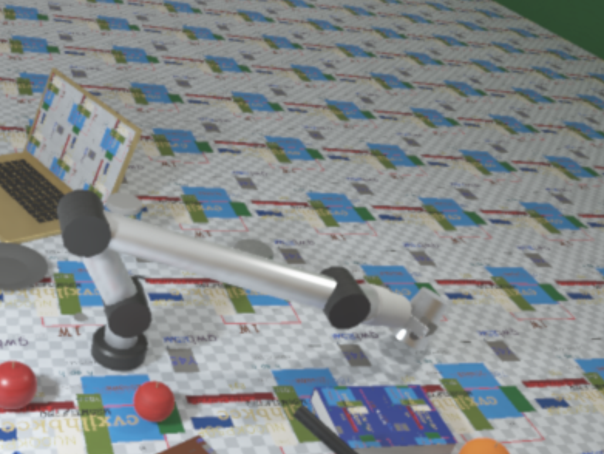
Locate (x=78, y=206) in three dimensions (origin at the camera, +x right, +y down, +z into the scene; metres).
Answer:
(-0.316, -0.031, 1.040)

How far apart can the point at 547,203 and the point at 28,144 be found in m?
1.451

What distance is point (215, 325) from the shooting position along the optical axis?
4.467 feet

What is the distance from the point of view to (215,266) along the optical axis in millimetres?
1108

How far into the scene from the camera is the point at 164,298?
1390 millimetres

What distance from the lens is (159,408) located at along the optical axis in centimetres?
107.7

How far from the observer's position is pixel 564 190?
240.7 cm

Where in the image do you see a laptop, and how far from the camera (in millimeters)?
(47,164), 1672 millimeters

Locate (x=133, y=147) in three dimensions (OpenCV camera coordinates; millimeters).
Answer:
(-341, -162, 1517)

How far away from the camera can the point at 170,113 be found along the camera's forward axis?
217.9 centimetres

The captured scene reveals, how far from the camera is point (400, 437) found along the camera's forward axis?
1.185 m

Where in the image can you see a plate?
[3,266]

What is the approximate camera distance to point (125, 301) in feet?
3.691
